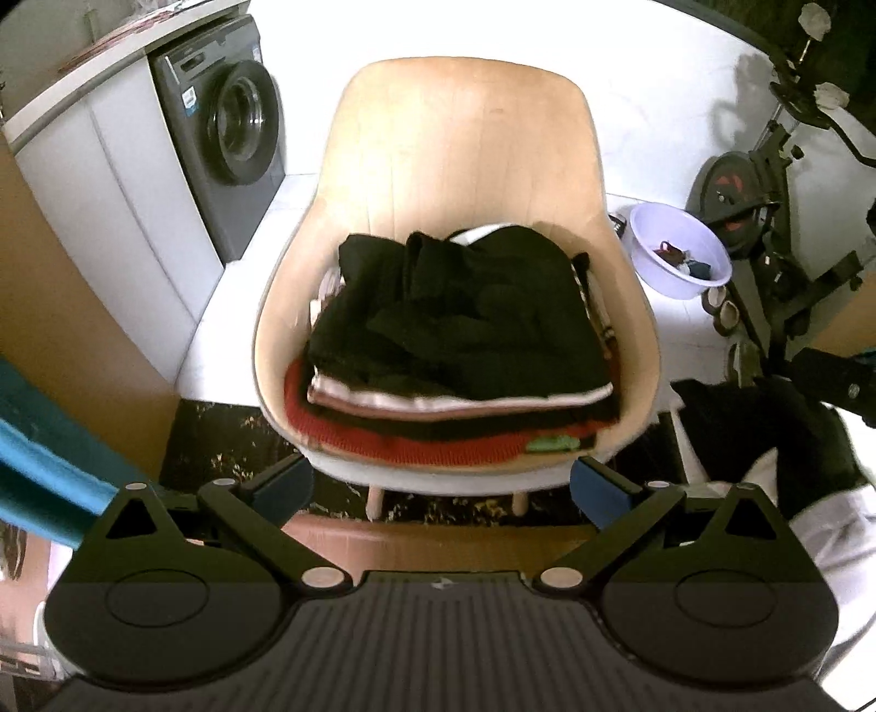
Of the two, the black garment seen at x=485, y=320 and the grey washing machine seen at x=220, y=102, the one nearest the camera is the black garment.
